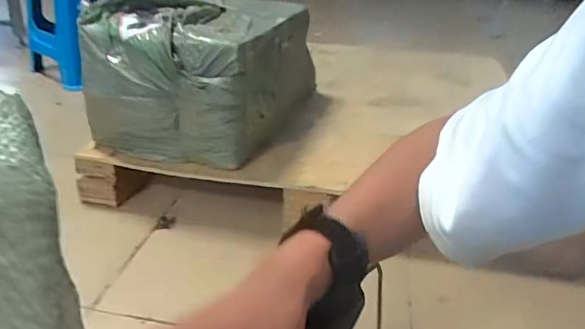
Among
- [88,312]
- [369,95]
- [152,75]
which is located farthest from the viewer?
[369,95]

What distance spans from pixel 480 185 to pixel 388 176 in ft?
0.295

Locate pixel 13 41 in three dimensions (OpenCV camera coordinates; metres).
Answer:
(-1.138, -0.500, 2.087)

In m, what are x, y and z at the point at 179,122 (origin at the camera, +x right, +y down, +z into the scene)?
(-0.216, -0.079, 0.980)

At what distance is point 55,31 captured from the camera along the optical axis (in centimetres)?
177.1

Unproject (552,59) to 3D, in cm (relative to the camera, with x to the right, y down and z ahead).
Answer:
(13.2, -5.3, 26.6)

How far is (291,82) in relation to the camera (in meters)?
1.248

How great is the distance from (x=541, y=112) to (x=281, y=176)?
769mm

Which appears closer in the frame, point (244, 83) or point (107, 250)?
point (244, 83)

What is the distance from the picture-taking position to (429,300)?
85.2cm

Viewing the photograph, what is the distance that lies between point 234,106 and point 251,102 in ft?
0.185

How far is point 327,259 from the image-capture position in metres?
0.313

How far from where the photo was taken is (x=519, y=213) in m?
0.297

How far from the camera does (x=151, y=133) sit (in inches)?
39.55

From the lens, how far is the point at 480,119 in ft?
1.099

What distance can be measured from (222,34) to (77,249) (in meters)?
0.558

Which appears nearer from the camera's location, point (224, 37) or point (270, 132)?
point (224, 37)

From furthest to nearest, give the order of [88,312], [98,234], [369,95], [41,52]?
[41,52] → [369,95] → [98,234] → [88,312]

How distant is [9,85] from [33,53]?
0.144 metres

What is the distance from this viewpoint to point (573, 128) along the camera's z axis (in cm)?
24.6

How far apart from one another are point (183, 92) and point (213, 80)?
2.44 inches

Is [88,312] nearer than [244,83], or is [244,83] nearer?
[88,312]

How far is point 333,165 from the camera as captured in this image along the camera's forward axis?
1.106m
